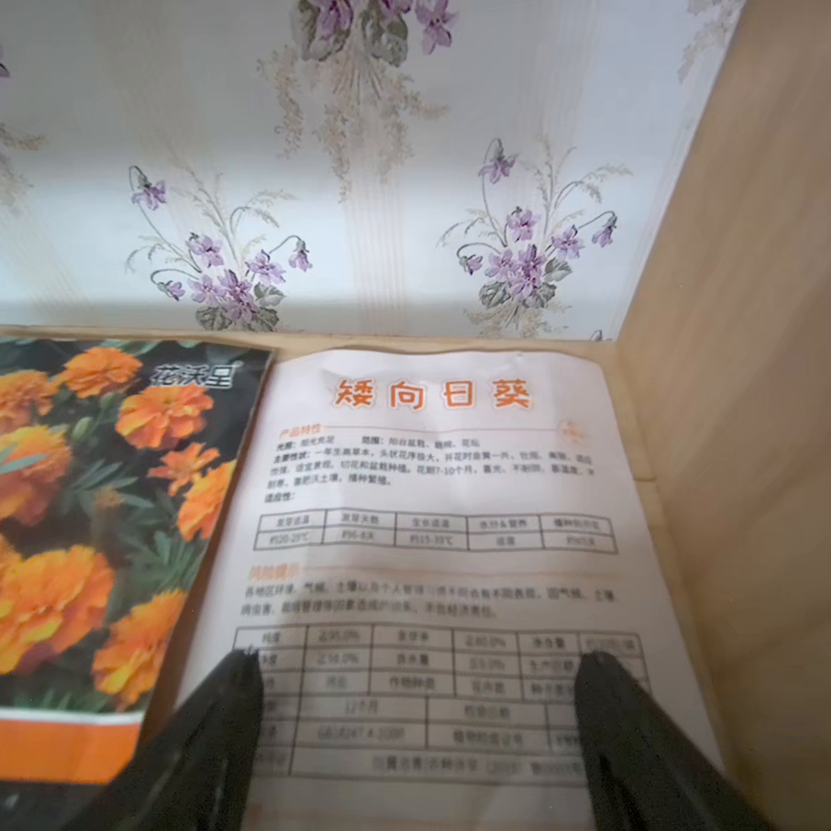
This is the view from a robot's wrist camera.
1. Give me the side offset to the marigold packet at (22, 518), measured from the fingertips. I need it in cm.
left by 10.5 centimeters
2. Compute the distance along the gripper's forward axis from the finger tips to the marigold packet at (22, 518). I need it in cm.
about 3.7 centimeters
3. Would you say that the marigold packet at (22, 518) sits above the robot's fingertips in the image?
yes
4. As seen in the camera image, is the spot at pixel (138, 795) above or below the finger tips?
below
